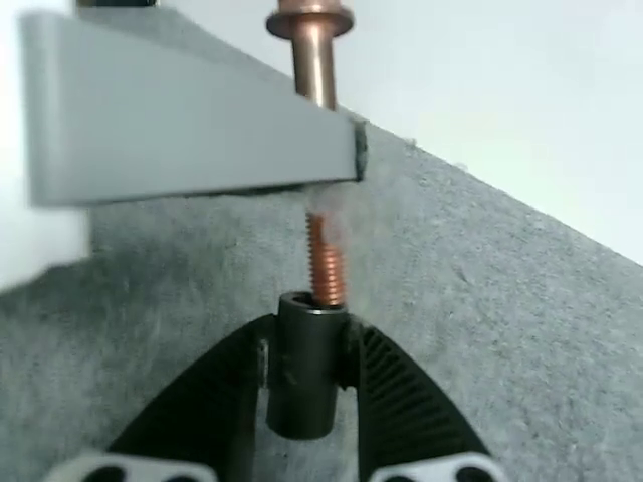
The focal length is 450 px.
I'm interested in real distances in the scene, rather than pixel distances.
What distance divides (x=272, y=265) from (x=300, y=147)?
8.27 inches

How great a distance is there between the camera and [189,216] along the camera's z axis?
12.22 inches

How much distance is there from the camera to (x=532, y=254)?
37.8 centimetres

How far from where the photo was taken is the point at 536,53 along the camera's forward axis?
1.304 feet

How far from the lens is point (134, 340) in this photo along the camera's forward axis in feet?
0.744

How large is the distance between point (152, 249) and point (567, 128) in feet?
1.175

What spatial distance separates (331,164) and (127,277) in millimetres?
202

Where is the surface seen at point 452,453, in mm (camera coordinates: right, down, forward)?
(21, 37, 80)

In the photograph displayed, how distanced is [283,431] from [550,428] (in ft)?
0.613

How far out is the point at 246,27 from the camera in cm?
57.5

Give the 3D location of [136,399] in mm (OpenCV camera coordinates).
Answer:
(-89, 71, 204)

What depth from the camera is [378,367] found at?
0.106 meters

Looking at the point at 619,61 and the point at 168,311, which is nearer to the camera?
the point at 168,311

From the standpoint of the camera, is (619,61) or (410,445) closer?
(410,445)

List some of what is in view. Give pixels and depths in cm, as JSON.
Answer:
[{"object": "black sleeve", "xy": [303, 367], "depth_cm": 11.8}]

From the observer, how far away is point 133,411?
0.656ft

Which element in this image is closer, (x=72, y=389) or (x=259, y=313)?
(x=72, y=389)

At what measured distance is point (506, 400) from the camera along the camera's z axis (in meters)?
0.254
